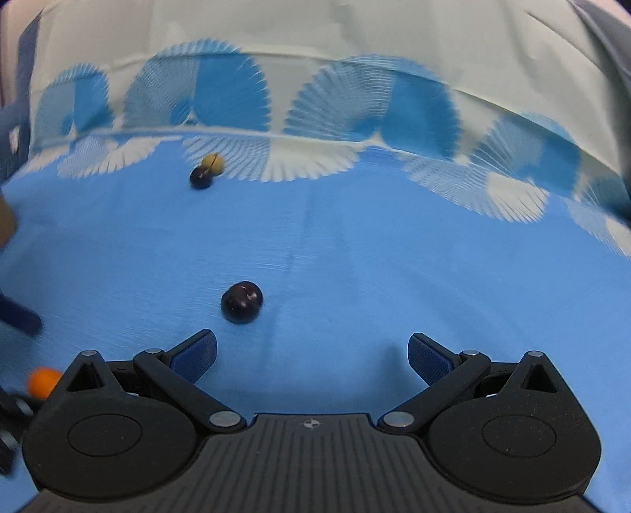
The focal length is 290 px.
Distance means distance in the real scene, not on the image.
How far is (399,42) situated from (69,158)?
60.4 centimetres

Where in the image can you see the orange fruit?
(42,382)

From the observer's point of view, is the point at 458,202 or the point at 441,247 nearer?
the point at 441,247

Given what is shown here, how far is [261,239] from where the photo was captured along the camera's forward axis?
0.813ft

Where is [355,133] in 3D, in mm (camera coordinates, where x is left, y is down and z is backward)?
(-64, -197, -412)

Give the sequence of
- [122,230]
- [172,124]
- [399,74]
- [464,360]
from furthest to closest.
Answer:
[172,124]
[399,74]
[122,230]
[464,360]

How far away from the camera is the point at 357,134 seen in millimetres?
412

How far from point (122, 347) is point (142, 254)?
9.3cm

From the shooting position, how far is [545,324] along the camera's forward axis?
0.624ft

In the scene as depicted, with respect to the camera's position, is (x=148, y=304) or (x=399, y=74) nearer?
(x=148, y=304)

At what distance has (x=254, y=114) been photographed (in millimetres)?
406

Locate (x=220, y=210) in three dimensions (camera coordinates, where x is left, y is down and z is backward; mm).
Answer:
(90, -53, -276)

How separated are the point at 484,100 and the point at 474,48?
3.47 inches

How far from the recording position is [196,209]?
0.27m

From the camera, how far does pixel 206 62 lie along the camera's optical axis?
0.36m

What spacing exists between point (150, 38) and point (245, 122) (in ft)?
0.81

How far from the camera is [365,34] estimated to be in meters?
0.33

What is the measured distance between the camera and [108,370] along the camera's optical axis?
0.07 m
